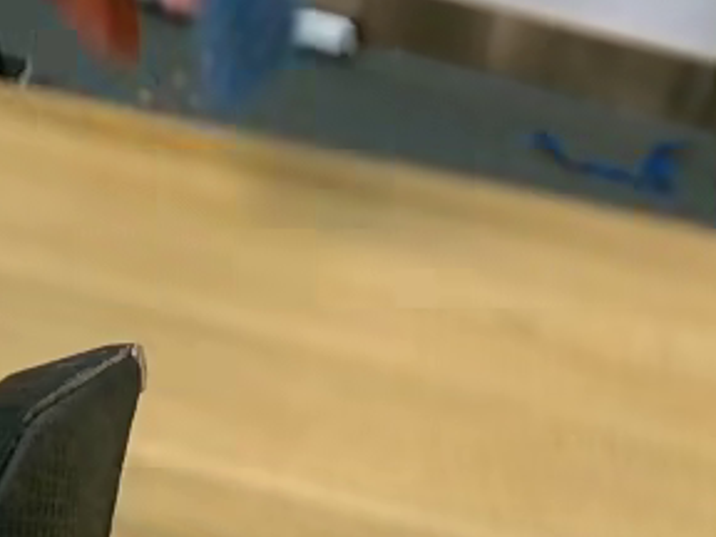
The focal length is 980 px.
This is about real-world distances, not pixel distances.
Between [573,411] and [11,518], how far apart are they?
0.655 feet

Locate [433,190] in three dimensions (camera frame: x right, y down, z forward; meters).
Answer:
(0.023, -0.024, 0.290)

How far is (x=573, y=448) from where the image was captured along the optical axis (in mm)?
247

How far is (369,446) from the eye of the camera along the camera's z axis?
0.249m

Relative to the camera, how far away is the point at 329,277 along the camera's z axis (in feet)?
0.913

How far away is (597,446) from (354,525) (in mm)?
65

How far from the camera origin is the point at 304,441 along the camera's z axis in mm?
250

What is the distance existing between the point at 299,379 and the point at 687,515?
104 mm

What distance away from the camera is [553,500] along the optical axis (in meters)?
0.239

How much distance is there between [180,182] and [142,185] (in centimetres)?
1.1

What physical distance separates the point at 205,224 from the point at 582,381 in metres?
0.118

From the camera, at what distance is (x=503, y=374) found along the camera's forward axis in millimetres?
259

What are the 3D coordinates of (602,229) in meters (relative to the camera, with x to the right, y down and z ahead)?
(0.072, -0.011, 0.282)

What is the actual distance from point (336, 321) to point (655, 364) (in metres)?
0.087

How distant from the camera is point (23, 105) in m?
0.316

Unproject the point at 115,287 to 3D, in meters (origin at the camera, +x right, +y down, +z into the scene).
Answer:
(-0.069, 0.005, 0.280)

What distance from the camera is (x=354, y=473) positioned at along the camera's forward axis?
0.802ft

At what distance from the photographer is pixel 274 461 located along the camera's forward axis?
9.73 inches
